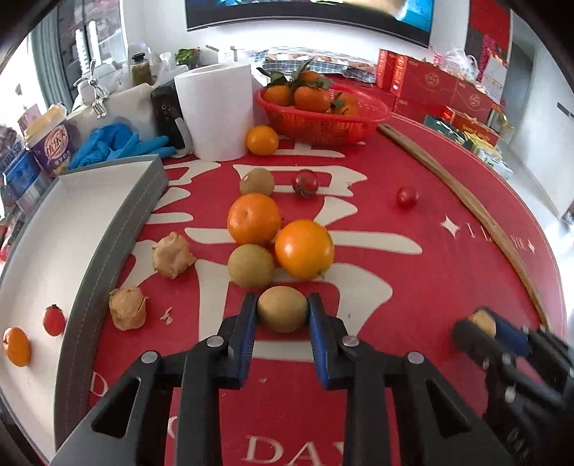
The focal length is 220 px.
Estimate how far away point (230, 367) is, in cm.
6.8
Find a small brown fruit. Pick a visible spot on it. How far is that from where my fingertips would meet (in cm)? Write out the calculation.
Where the fingertips would meet: at (281, 302), depth ≈ 13.1 cm
Small brown fruit: at (260, 180), depth ≈ 16.6 cm
Ahead = object depth - fingertip depth = 16.6 - 13.1 = 3.5 cm
Right of the fingertips ≈ -1.6 cm
Down from the fingertips ≈ -8.5 cm
Distance = sqrt(ahead^2 + right^2 + down^2) = sqrt(3.5^2 + (-1.6)^2 + (-8.5)^2) = 9.3 cm
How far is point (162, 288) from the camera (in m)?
0.13
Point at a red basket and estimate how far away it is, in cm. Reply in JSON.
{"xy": [305, 127], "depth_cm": 20.3}
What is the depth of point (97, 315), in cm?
10.8
